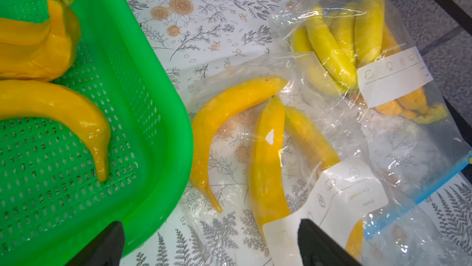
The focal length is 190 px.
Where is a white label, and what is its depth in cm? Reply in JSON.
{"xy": [388, 78], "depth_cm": 24.5}
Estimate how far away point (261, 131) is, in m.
0.224
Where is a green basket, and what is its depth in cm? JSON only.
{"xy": [24, 204], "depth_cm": 17.5}
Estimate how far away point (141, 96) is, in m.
0.174
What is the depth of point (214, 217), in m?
0.206
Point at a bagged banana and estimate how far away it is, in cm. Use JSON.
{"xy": [345, 24], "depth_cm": 26.7}
